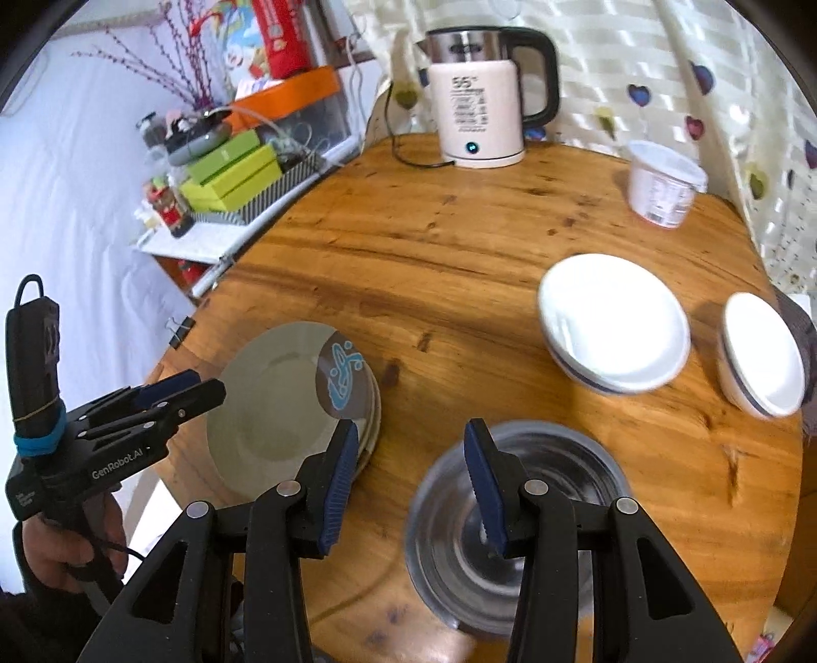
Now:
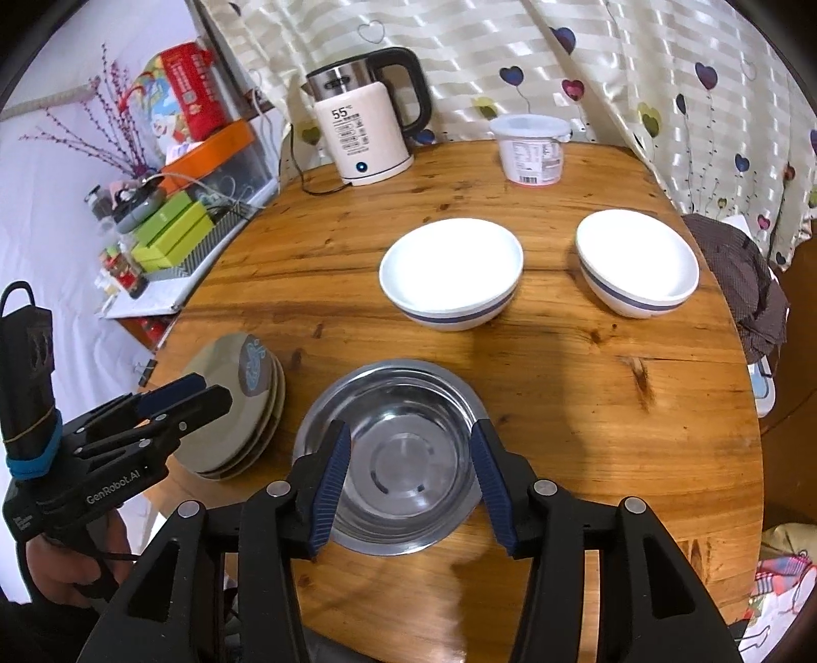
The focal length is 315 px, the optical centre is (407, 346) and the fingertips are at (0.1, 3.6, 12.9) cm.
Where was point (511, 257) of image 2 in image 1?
[672, 327]
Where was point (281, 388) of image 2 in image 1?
[377, 414]
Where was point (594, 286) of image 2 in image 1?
[724, 370]
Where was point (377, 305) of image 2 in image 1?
[499, 327]
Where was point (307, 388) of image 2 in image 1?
[406, 417]
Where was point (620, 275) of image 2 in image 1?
[750, 368]
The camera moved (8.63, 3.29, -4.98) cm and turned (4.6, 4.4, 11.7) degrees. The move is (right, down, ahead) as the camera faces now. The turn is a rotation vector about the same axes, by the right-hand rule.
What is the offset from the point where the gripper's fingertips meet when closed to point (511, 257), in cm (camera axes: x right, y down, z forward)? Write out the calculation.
Same point in image 1: (672, 327)
Lens distortion: too large to triangulate
Depth by eye ~ 22.8 cm
Right of the camera ~ 8.0 cm
Down from the camera ~ -6.9 cm
Offset = (right, down, depth) - fingertips = (8.0, -6.9, 22.8) - (0.1, 3.6, 12.9) = (7.9, -10.5, 9.9) cm
Between the fingers? no
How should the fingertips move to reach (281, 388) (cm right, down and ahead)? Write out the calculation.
Same point in image 1: (377, 414)
Lens distortion: too large to triangulate
Depth by eye ~ 26.3 cm
Right of the camera ~ -11.3 cm
Down from the camera ~ 3.8 cm
Offset = (right, down, depth) - fingertips = (-11.3, 3.8, 26.3) - (0.1, 3.6, 12.9) = (-11.4, 0.2, 13.4) cm
Between the fingers? no
